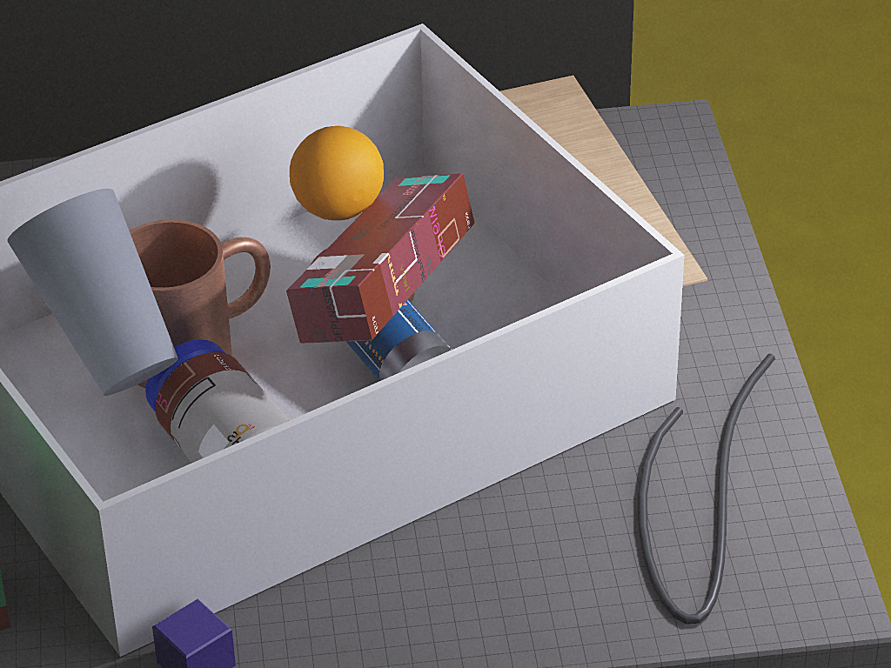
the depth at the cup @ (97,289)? The depth is 1.56 m.
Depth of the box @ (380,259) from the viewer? It's roughly 1.58 m from the lens.
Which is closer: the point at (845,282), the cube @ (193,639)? The closer one is the cube @ (193,639).
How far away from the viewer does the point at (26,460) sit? About 1.53 m from the camera.
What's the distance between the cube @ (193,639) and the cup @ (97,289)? My estimate is 0.23 m.
